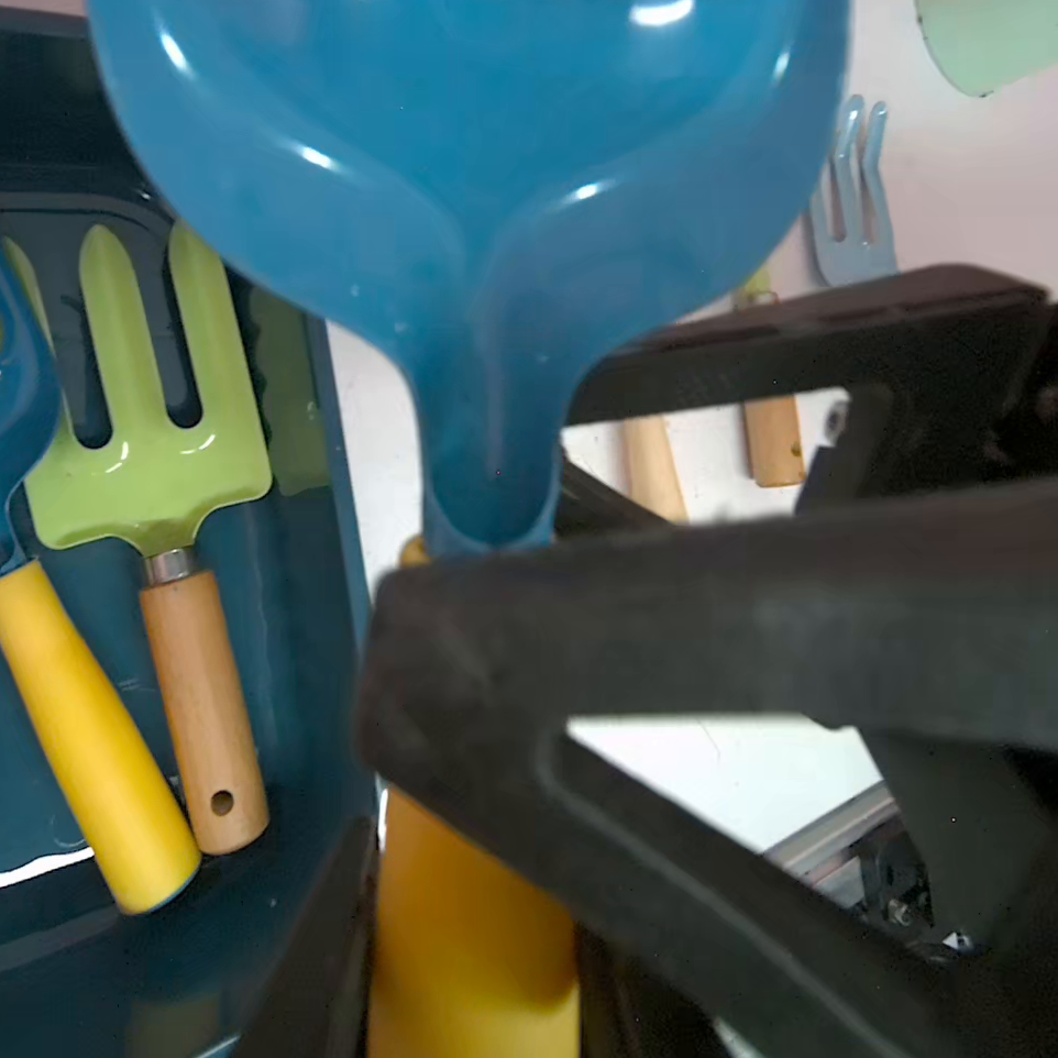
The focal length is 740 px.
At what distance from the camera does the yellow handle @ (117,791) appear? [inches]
It's about 8.3 inches away.
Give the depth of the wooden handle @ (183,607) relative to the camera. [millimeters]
It's about 222 millimeters away.
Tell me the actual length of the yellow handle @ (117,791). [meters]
I'd guess 0.098 meters.
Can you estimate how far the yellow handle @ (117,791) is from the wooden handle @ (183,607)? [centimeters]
Roughly 5.1 centimeters in a straight line.
